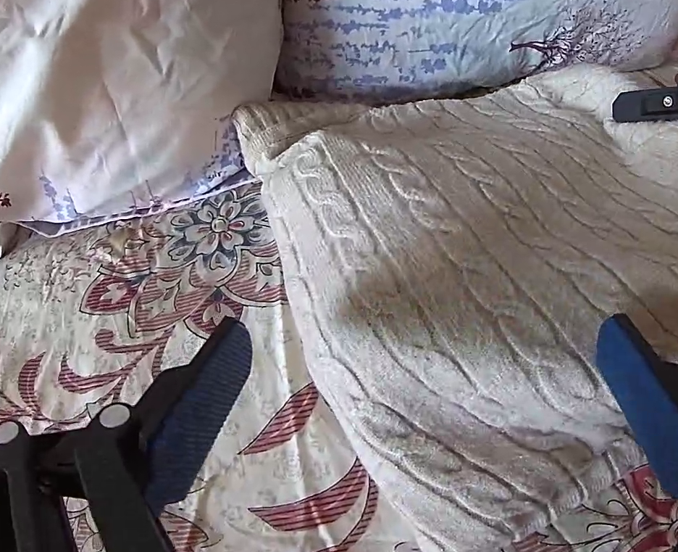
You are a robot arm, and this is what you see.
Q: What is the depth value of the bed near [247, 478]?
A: 15.8 cm
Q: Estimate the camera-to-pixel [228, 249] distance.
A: 23.5 cm
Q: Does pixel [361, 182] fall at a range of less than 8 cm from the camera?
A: no
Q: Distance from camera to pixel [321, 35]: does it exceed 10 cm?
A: yes
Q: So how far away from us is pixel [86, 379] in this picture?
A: 19.1 cm
